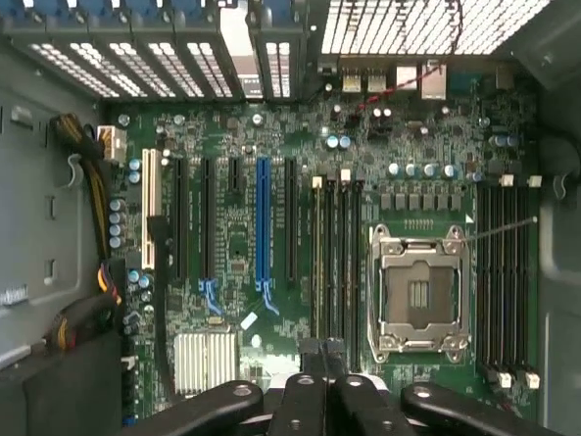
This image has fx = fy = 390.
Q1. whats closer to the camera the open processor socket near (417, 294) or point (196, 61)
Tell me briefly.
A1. Closer: point (196, 61)

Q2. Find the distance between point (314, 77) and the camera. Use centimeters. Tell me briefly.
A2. 28.3 cm from the camera.

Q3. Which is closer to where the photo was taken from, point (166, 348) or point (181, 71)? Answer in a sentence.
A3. Point (181, 71) is the nearer one.

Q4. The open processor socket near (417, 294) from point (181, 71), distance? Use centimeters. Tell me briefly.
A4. Estimated: 22.4 cm.

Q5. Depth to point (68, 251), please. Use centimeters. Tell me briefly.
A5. 25.2 cm.

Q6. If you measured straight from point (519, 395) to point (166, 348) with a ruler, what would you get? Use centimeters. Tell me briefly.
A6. Roughly 27.0 cm in a straight line.

